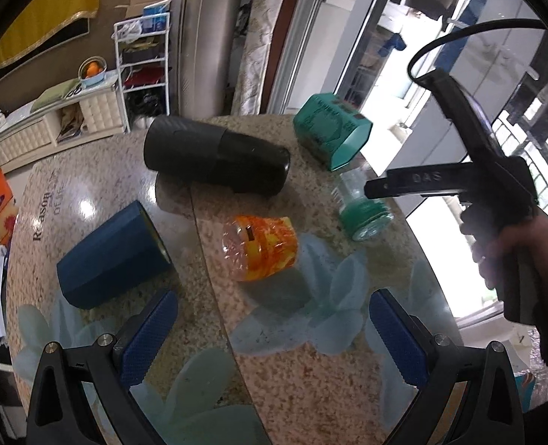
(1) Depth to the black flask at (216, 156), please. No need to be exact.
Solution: Roughly 24 centimeters
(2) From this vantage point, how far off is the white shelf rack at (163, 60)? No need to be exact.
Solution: Roughly 98 centimeters
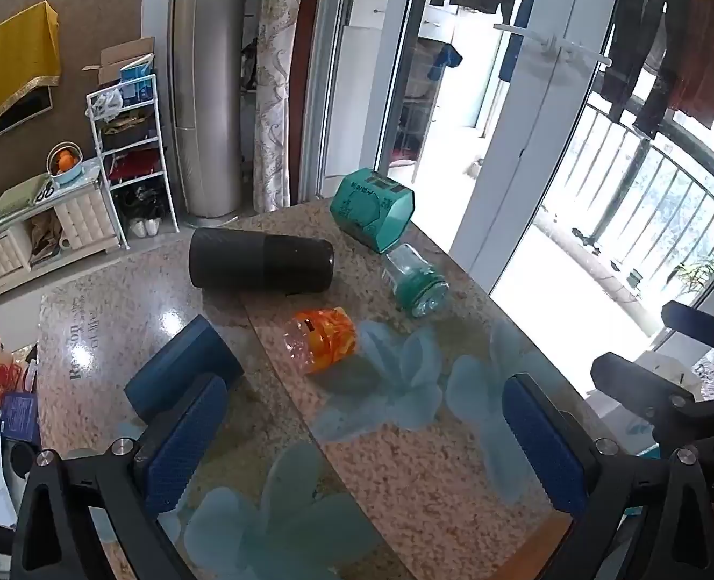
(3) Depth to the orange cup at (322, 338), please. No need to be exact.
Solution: Roughly 31 centimeters
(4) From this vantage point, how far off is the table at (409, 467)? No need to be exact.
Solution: Roughly 29 centimeters
